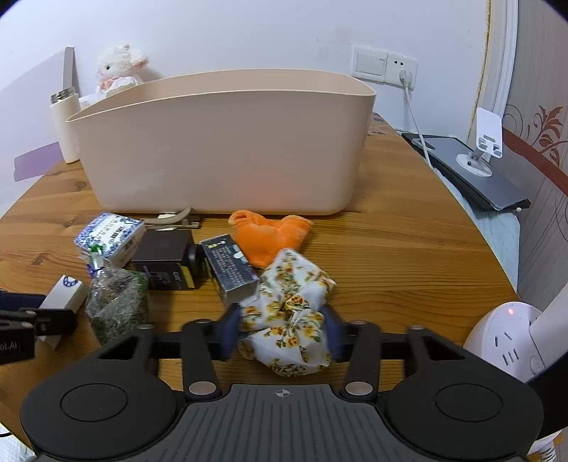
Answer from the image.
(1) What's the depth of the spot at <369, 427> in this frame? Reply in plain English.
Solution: The z-distance from the camera to the spot at <369, 427> is 4.4 centimeters.
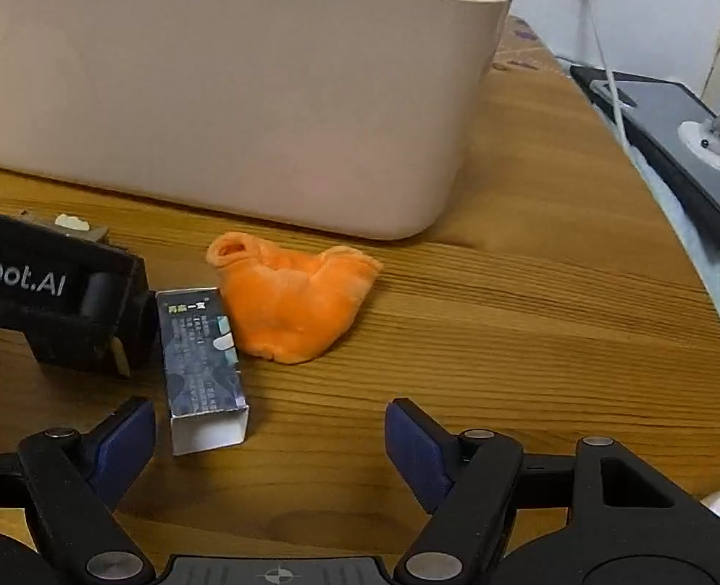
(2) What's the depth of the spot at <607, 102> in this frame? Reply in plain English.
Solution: The z-distance from the camera to the spot at <607, 102> is 55.1 centimeters.
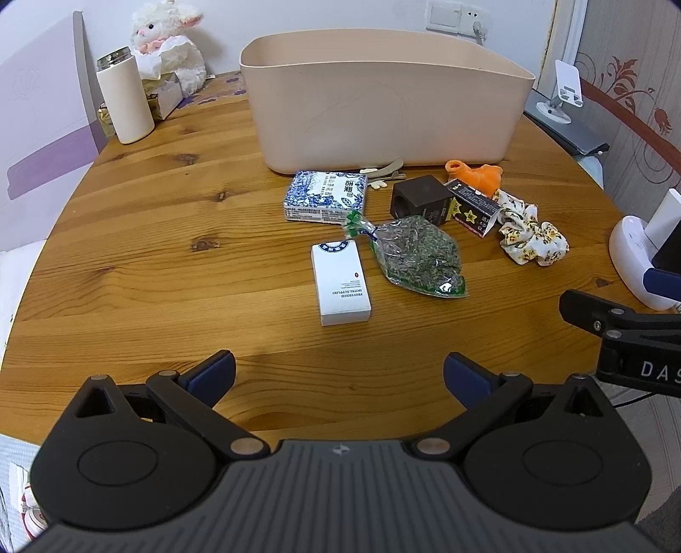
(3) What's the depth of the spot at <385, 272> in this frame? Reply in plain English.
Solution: The z-distance from the camera to the spot at <385, 272> is 21.7 centimeters.
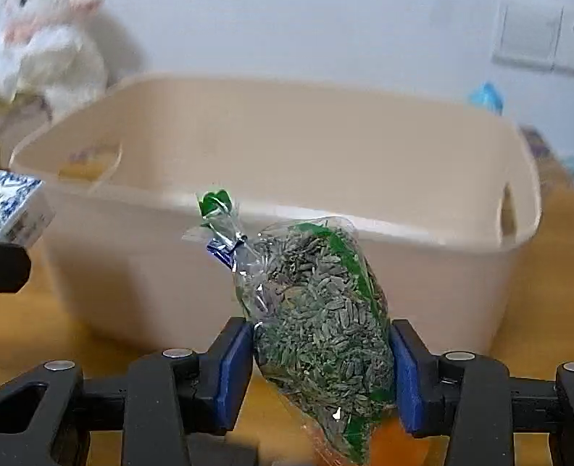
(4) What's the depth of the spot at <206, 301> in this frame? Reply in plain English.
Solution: The z-distance from the camera to the spot at <206, 301> is 27.7 centimeters.
